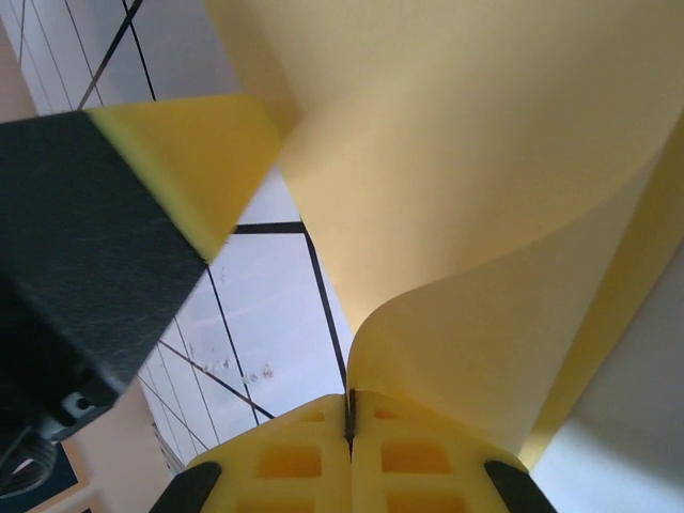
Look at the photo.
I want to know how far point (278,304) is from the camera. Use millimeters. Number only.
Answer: 168
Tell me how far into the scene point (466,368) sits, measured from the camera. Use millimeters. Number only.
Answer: 99
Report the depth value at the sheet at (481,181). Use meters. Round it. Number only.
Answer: 0.08
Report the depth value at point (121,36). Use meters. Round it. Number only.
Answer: 0.20
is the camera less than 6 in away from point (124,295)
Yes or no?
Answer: Yes
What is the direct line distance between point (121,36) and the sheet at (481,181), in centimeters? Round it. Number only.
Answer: 21
